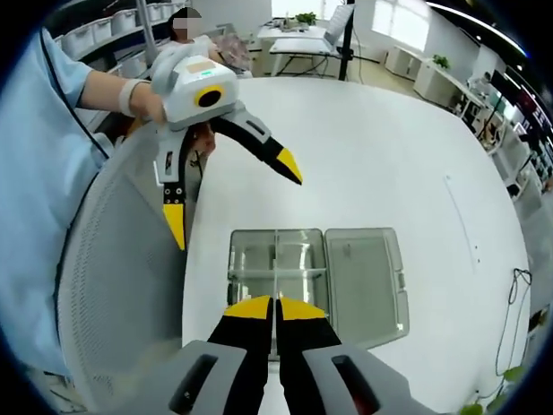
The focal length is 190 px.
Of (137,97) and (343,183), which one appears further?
(343,183)

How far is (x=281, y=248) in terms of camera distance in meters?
0.27

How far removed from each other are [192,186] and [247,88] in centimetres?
42.8

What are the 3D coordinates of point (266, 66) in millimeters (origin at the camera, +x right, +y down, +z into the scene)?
(-156, -2316, 2489)

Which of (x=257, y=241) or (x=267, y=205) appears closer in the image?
(x=257, y=241)

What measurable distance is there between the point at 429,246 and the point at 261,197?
1.057ft

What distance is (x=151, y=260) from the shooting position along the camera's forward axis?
9.87 inches

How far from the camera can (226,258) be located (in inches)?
10.29

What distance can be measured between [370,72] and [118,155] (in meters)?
4.15

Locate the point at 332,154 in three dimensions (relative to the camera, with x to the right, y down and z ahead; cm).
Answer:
(11.3, -10.8, 36.6)

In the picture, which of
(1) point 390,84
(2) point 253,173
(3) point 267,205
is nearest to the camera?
(3) point 267,205

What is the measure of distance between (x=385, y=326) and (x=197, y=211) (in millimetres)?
337

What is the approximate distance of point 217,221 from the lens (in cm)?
29.2

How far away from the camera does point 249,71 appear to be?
3.572ft

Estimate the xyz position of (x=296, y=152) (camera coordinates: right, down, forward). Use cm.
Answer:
(3.9, -11.0, 36.8)

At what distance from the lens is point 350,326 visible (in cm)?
18.6

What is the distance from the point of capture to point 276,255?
258 millimetres

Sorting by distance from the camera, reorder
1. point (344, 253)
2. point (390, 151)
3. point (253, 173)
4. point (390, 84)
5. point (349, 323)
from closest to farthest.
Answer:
1. point (349, 323)
2. point (344, 253)
3. point (253, 173)
4. point (390, 151)
5. point (390, 84)

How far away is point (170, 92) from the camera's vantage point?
124mm

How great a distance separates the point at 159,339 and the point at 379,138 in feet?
2.04

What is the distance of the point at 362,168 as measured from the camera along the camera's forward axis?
348mm

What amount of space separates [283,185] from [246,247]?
12.6 cm

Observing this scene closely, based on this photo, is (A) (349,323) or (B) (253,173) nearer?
(A) (349,323)
